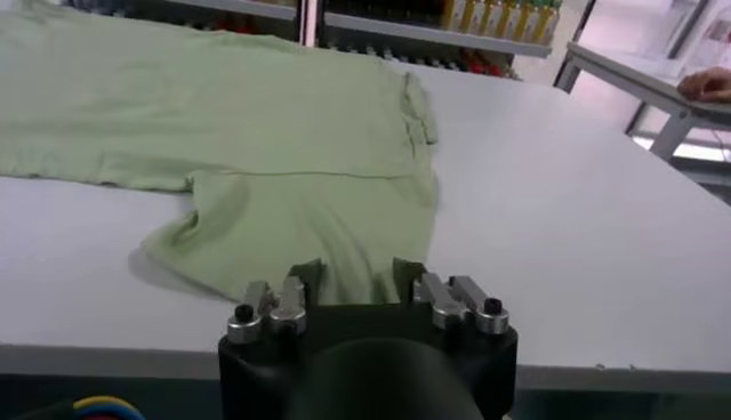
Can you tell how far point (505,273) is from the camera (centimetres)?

36.0 centimetres.

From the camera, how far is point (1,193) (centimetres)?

33.8 centimetres.

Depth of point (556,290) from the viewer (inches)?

13.9 inches.

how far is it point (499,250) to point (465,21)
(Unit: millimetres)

1379 millimetres.

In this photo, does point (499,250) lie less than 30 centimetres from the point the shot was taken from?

No.

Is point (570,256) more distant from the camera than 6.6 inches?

Yes.

